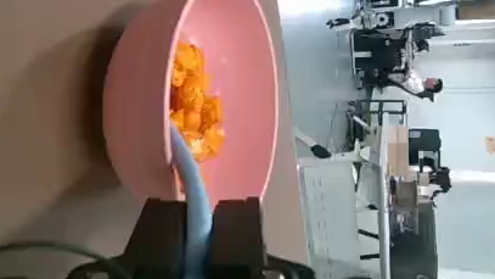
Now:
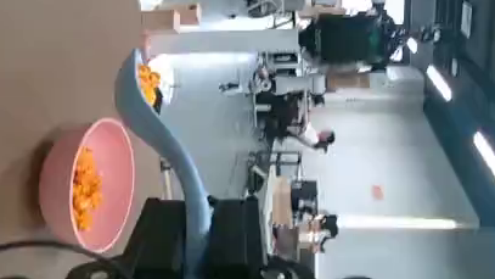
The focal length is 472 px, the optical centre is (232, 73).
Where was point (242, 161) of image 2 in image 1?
[342, 111]
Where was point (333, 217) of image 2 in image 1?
[445, 170]
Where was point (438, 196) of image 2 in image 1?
out of view
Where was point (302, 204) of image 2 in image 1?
[422, 154]
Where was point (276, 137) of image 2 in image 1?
[376, 85]
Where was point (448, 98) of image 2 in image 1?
out of view
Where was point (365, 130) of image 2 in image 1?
[477, 78]
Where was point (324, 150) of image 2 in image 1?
[430, 99]
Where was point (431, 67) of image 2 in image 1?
out of view
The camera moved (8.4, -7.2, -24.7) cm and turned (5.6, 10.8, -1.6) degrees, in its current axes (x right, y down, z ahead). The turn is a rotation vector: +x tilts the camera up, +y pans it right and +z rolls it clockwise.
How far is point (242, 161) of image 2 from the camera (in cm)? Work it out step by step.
Match in image 1: (342, 111)
Lens distortion: small
Corrected for the turn = (342, 111) rotated by (-5.6, -10.8, 1.6) degrees = (250, 158)
Shift in x = 250 - 242 = 8 px, too small to triangulate
Depth by eye ≈ 600.4 cm
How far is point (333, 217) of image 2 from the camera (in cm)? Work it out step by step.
Match in image 1: (445, 170)
Lens distortion: small
Corrected for the turn = (445, 170) rotated by (-5.6, -10.8, 1.6) degrees = (346, 216)
Shift in x = 346 - 333 = 13 px
Pixels from centre = 346 - 232 = 114 px
Depth = (focal length × move right - pixels from centre × move ahead) / shift = (472 × 8.4 - 114 × (-24.7)) / 13 = (3964.8 - (-2815.8)) / 13 = 6780.6 / 13 = 521.6 cm
